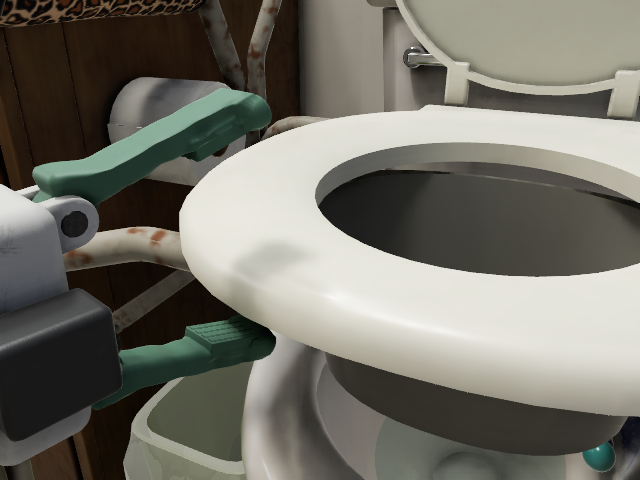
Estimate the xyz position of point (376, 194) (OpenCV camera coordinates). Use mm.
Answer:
(49, -40, 489)

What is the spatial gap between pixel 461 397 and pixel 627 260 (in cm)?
18.5

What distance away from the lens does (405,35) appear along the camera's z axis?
2.234 ft

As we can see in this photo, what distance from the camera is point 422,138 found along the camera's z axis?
480mm

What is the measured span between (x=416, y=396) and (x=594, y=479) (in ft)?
0.890

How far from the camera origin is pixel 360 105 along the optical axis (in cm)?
93.8

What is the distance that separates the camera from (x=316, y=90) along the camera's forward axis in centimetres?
96.2

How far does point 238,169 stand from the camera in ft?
1.296

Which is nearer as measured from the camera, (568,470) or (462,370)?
(462,370)

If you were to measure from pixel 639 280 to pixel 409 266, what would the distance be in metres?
0.099

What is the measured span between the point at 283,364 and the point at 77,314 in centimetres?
31.6

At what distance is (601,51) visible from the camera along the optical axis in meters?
0.531

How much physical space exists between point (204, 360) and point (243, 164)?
185 millimetres

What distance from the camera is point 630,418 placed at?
19.72 inches

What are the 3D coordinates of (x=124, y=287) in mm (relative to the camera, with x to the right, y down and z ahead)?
(-231, 56, 663)

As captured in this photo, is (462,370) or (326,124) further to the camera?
(326,124)

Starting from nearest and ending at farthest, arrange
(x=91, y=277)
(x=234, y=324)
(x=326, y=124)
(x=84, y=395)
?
(x=84, y=395), (x=234, y=324), (x=326, y=124), (x=91, y=277)

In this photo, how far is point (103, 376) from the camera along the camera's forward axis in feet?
0.576

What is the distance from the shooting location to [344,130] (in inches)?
19.51

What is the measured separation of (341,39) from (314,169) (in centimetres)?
57.9

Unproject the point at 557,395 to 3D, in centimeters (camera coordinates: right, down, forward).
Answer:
(8.6, 5.6, 20.3)

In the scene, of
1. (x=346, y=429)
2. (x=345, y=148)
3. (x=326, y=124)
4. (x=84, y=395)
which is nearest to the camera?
(x=84, y=395)
